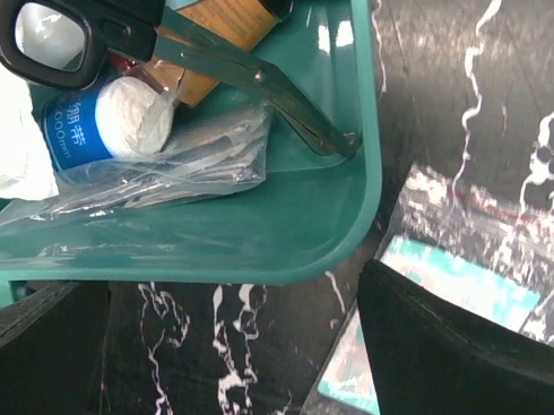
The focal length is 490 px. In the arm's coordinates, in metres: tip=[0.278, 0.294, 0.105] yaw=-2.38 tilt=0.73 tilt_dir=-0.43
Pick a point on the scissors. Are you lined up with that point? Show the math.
Scissors: at (112, 3)
Spot straight below the gripper: (290, 210)
Gap right in the picture ≈ -0.035 m
Gap up in the picture ≈ 0.078 m
Picture right, in the arm's axes = (cos(yaw), sin(yaw)) = (cos(-2.38), sin(-2.38)) = (-0.724, -0.690)
Picture up, in the arm's axes = (-sin(yaw), cos(yaw)) = (0.690, -0.724)
Move = gap right × picture right + gap up × picture up = -0.035 × (-0.724, -0.690) + 0.078 × (0.690, -0.724) = (0.079, -0.032) m
Target = tip + move = (0.278, 0.294) + (0.079, -0.032) = (0.357, 0.262) m
Length of the move = √(0.079² + (-0.032)²) = 0.085 m
Lined up (within 0.02 m)? 0.085 ≥ 0.02, so no
